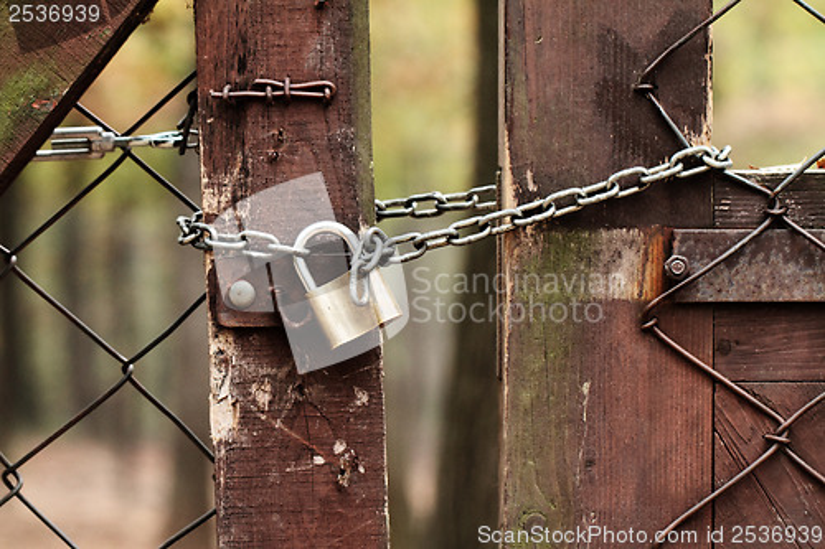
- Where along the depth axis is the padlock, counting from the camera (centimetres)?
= 79.1
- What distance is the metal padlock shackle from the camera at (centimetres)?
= 79.9
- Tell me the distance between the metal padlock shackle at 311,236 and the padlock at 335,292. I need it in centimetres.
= 4.1
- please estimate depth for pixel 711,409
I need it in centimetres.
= 84.8
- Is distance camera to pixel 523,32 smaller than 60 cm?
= No
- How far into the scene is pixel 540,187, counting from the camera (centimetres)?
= 83.7
